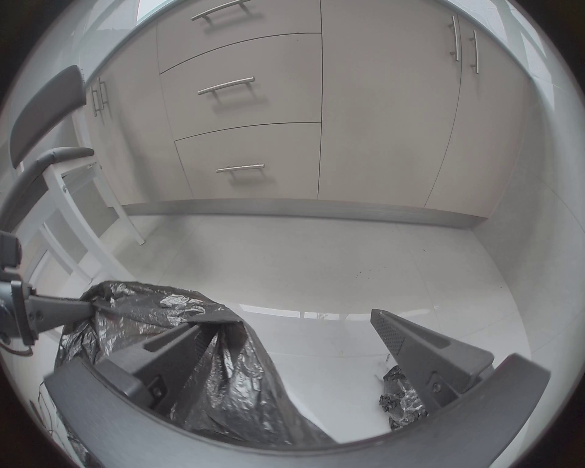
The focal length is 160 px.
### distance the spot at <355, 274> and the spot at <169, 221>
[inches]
32.0

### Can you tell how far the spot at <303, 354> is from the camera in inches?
10.7

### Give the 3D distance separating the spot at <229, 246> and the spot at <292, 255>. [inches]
8.4

